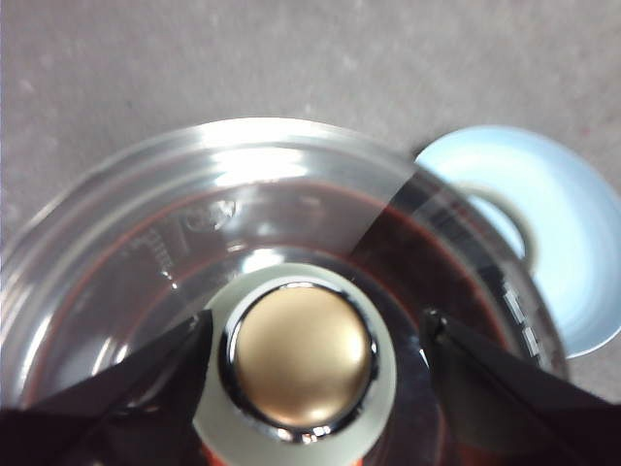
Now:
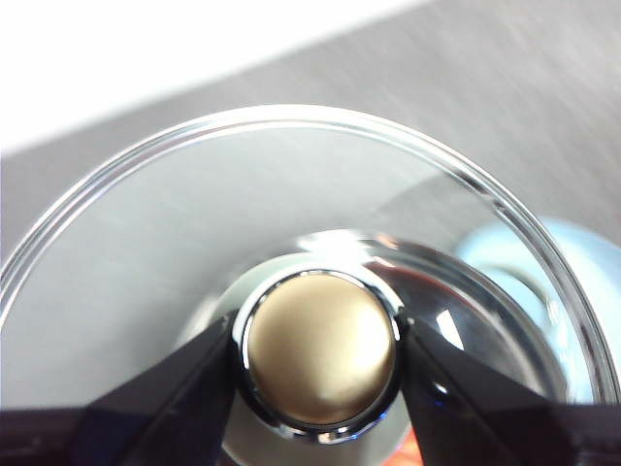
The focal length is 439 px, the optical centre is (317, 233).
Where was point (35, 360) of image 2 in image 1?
out of view
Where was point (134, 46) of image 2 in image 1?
out of view
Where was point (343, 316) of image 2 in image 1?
moved
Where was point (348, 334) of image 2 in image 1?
moved
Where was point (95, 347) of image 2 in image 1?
out of view
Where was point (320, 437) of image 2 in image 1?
moved
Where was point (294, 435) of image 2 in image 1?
moved
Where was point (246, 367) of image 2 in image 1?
moved
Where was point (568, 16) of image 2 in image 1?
out of view
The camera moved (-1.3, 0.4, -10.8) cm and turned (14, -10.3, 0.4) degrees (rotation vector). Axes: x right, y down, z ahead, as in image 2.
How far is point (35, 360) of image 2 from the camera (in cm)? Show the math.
Match in image 1: out of view, so can't triangulate
Estimated depth ~ 44.1 cm
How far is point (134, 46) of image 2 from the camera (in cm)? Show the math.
Match in image 1: out of view, so can't triangulate
Estimated depth ~ 60.1 cm
